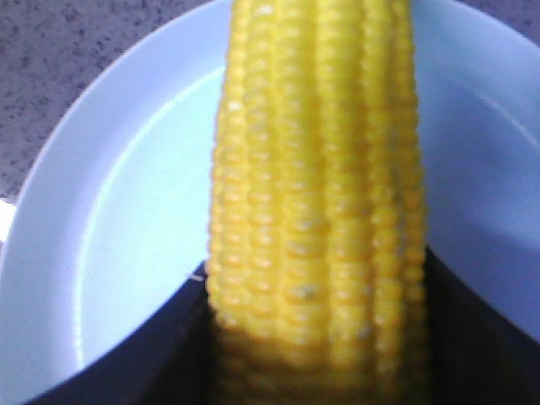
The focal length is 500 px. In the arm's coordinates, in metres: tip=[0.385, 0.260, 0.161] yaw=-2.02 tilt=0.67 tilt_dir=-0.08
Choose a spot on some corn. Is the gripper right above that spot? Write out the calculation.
Corn: at (316, 225)
Where the gripper would land: (323, 295)
Offset right in the picture ≈ 0.007 m
Offset up in the picture ≈ 0.012 m
Picture right, in the arm's axes = (cos(yaw), sin(yaw)) = (cos(-2.02), sin(-2.02)) = (-0.434, -0.901)
Picture up, in the arm's axes = (-sin(yaw), cos(yaw)) = (0.901, -0.434)
Move = offset right × picture right + offset up × picture up = 0.007 × (-0.434, -0.901) + 0.012 × (0.901, -0.434) = (0.008, -0.012) m
Target = tip + move = (0.385, 0.260) + (0.008, -0.012) = (0.393, 0.248) m
Length of the move = √(0.008² + (-0.012)²) = 0.014 m
Lined up (within 0.02 m)? 0.014 < 0.02, so yes
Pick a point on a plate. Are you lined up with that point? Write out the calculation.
Plate: at (534, 171)
Where the gripper would land: (323, 295)
Offset right in the picture ≈ 0.052 m
Offset up in the picture ≈ 0.033 m
Picture right, in the arm's axes = (cos(yaw), sin(yaw)) = (cos(-2.02), sin(-2.02)) = (-0.434, -0.901)
Picture up, in the arm's axes = (-sin(yaw), cos(yaw)) = (0.901, -0.434)
Move = offset right × picture right + offset up × picture up = 0.052 × (-0.434, -0.901) + 0.033 × (0.901, -0.434) = (0.007, -0.061) m
Target = tip + move = (0.385, 0.260) + (0.007, -0.061) = (0.392, 0.199) m
Length of the move = √(0.007² + (-0.061)²) = 0.061 m
Lined up (within 0.02 m)? 0.061 ≥ 0.02, so no
